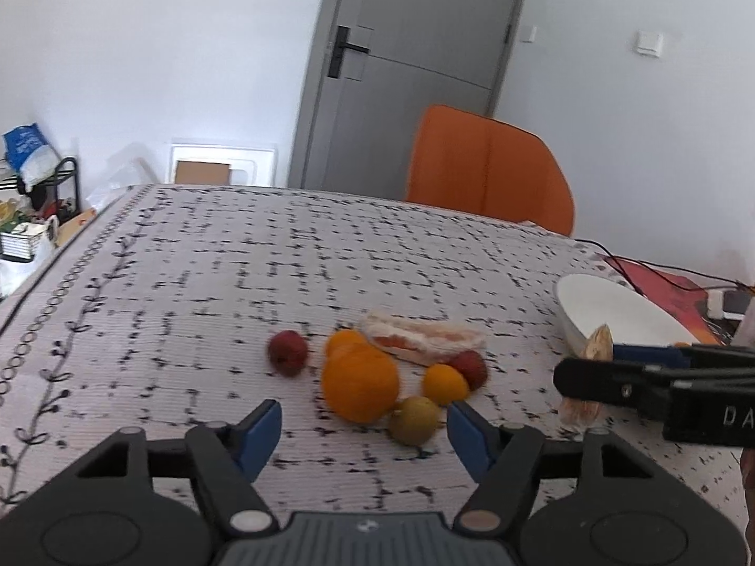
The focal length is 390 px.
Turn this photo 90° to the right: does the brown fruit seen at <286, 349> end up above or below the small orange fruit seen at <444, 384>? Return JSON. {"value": "above"}
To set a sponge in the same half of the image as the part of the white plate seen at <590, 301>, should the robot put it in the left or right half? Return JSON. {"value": "right"}
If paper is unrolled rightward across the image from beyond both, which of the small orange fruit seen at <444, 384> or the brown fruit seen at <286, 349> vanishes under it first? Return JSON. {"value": "the brown fruit"}
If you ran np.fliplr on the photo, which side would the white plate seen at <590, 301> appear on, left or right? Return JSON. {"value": "left"}
